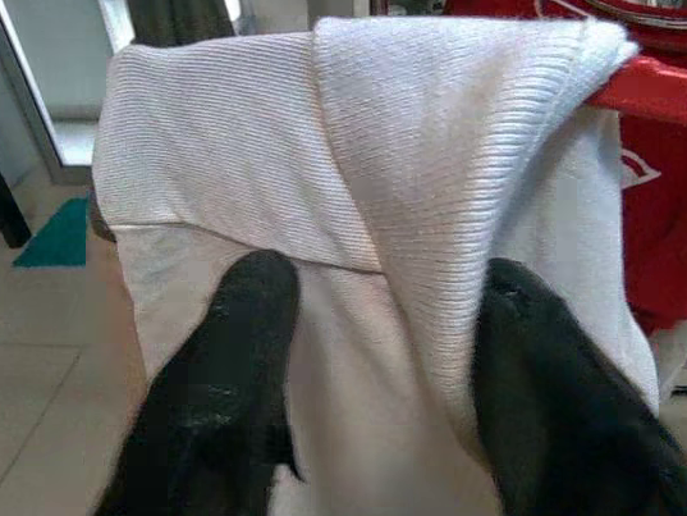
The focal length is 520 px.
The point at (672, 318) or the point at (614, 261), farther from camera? The point at (672, 318).
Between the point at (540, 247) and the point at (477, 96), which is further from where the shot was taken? The point at (540, 247).
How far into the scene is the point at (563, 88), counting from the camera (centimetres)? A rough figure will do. 7 cm.
